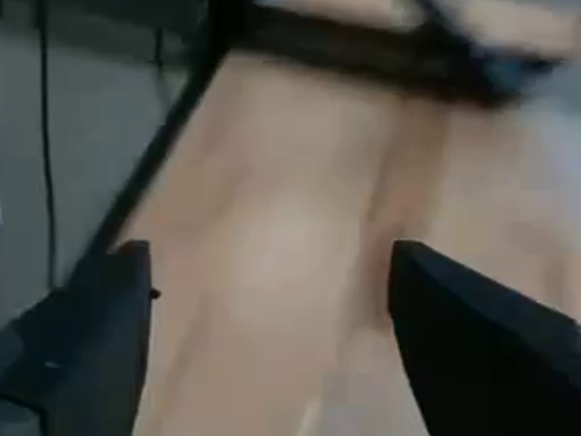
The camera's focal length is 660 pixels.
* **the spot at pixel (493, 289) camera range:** 9 centimeters
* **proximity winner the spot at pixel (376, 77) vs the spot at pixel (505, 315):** The spot at pixel (505, 315)
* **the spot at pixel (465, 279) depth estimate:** 9 centimeters
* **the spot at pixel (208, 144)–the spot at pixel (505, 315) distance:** 36 centimeters
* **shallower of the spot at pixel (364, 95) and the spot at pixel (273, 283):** The spot at pixel (273, 283)
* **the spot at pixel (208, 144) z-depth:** 43 centimeters
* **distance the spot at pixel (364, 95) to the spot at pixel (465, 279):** 40 centimeters
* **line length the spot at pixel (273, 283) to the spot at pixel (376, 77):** 20 centimeters
